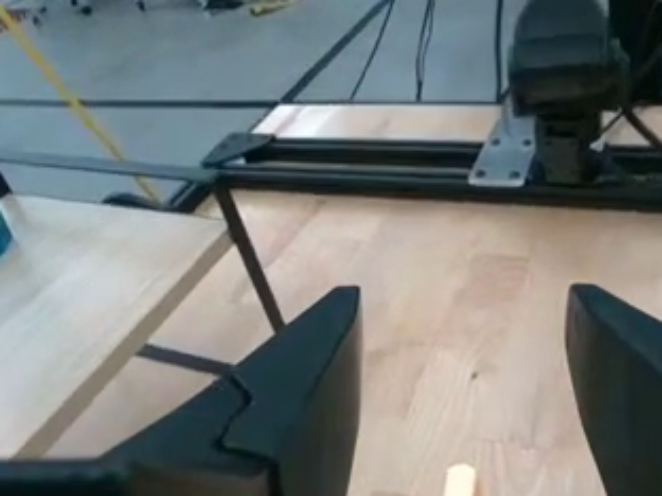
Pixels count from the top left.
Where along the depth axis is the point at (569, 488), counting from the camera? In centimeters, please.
Around 37.3 cm.
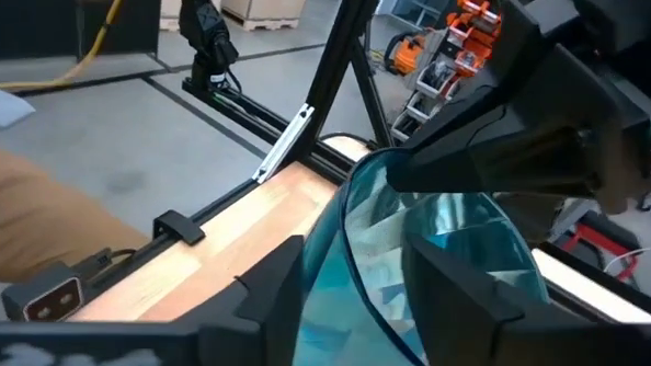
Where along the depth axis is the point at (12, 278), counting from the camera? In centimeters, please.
Around 57.5 cm.
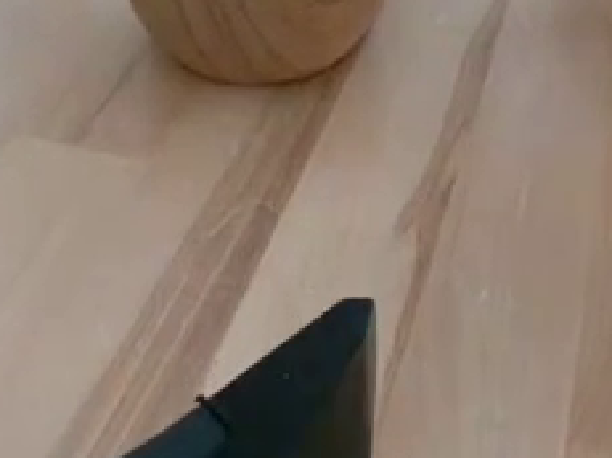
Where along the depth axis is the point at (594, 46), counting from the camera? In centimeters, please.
Around 31.1 cm.
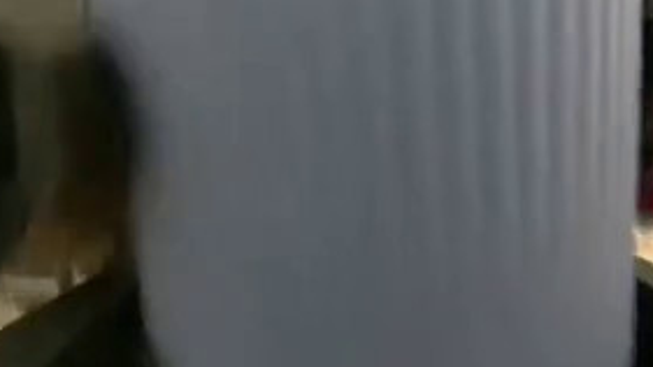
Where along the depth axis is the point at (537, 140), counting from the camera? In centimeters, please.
Around 7.0 cm.
